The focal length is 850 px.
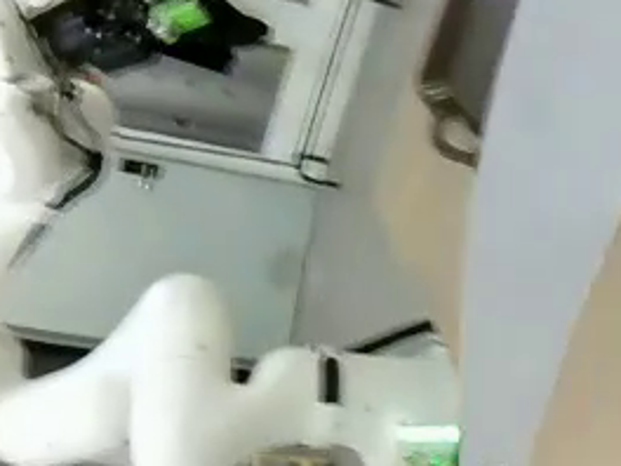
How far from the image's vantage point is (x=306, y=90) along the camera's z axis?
15.527ft

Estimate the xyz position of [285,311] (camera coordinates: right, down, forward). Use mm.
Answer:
(-158, 481, 5241)

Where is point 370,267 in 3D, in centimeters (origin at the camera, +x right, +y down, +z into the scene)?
(27.2, 15.6, 389.3)

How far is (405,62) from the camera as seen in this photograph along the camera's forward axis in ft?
12.844

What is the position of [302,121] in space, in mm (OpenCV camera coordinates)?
(-56, -631, 4818)

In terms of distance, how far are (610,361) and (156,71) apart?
4.302 m

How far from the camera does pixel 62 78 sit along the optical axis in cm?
74.3

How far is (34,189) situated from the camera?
79.0 cm

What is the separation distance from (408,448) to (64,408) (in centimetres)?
40.9

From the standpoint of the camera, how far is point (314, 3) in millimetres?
4477

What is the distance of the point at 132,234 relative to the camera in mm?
4918

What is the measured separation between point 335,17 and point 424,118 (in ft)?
12.246

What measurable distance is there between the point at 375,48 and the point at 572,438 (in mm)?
4069

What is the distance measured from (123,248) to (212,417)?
4.173 metres

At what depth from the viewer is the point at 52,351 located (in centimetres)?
500.5

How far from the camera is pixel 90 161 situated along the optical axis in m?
0.822

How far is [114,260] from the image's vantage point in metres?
4.979

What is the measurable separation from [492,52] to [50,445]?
0.684 m
